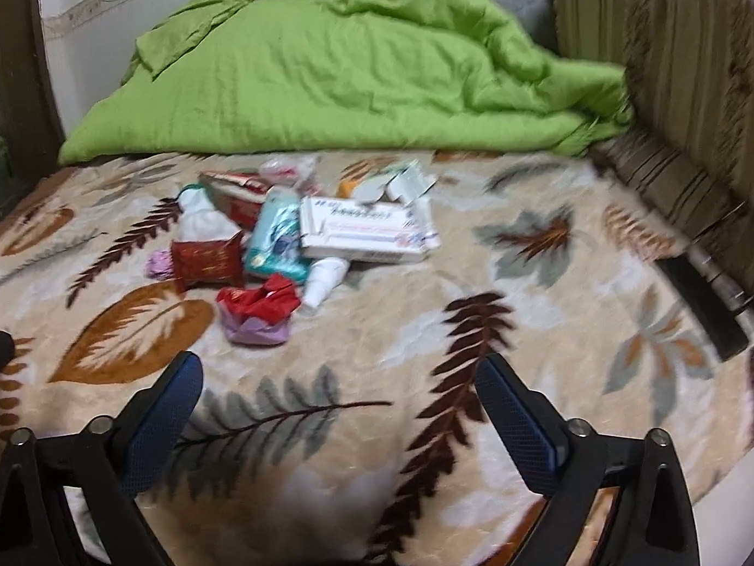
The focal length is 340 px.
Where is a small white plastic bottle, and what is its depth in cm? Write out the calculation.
Pixel: (324, 280)
Edges: (309, 309), (335, 257)
Apparent span = sqrt((335 - 309)^2 + (309 - 257)^2) = 58 px
Actual span ≈ 4.8 cm
Depth = focal length * actual span / apparent span = 340 * 4.8 / 58 = 28.1 cm
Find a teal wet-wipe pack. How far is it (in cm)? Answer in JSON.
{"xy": [277, 241], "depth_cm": 28.0}
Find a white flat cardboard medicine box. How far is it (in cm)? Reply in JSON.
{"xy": [365, 235], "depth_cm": 27.9}
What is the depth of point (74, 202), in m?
0.450
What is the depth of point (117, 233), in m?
0.353
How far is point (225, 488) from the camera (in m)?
0.146
